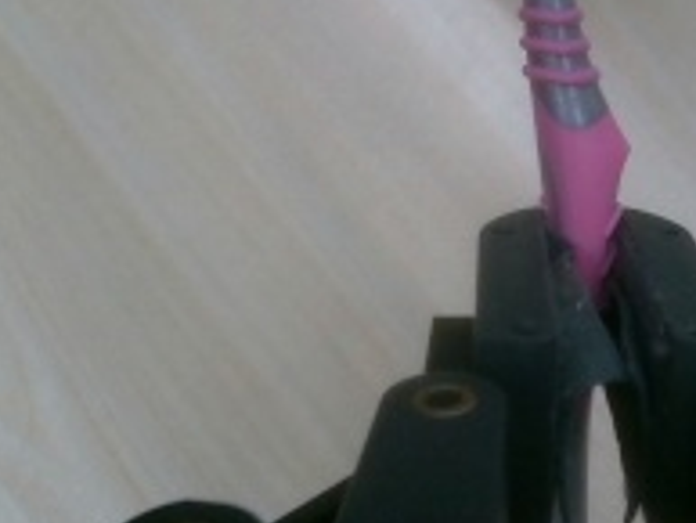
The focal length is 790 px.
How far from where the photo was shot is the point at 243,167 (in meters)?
0.20

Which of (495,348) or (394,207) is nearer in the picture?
(495,348)

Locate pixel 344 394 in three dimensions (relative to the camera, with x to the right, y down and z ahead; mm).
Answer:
(0, 31, 192)

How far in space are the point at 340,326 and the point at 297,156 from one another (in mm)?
44

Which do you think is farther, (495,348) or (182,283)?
(182,283)

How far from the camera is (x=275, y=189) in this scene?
0.20 meters

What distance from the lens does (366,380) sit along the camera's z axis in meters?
0.19

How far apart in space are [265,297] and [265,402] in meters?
0.03

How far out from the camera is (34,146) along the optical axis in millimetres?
211

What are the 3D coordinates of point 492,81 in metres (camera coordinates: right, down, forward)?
(0.037, -0.046, 0.196)

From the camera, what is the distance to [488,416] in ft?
0.22

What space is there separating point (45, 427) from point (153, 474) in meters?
0.03

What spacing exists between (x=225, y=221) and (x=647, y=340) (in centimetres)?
14.0

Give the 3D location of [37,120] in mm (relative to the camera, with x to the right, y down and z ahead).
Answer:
(-76, -36, 212)

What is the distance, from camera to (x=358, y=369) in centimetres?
19.2

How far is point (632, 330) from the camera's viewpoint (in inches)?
3.25

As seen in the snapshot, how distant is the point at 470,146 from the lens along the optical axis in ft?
0.64

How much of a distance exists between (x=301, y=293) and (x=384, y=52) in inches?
2.55

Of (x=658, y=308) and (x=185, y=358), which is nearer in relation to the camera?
(x=658, y=308)

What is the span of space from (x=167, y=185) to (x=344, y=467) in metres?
0.08

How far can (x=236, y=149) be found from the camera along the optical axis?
0.20 metres
